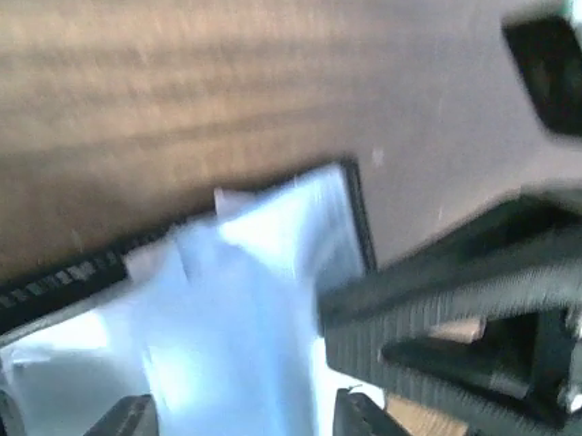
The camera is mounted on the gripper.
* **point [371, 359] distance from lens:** 150 millimetres.
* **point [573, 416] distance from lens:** 141 millimetres.
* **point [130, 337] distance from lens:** 120 millimetres.
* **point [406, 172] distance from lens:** 233 millimetres.
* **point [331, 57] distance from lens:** 190 millimetres.
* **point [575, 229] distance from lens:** 142 millimetres.
